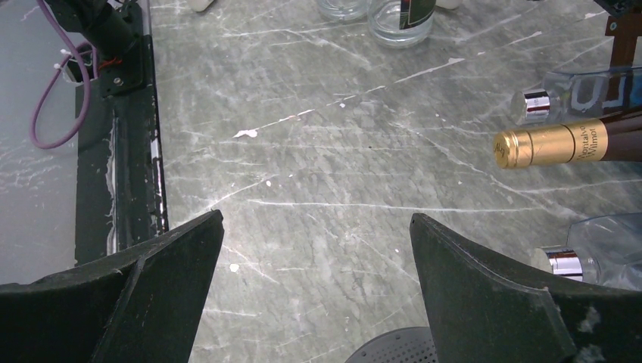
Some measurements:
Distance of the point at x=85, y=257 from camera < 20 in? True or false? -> true
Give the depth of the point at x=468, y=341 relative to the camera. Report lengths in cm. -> 8.8 cm
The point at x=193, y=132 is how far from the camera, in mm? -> 456 mm
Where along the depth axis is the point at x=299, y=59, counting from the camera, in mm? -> 482 mm
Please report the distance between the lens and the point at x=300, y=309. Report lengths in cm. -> 34.2 cm
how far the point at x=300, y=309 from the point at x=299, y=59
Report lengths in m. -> 0.343 m
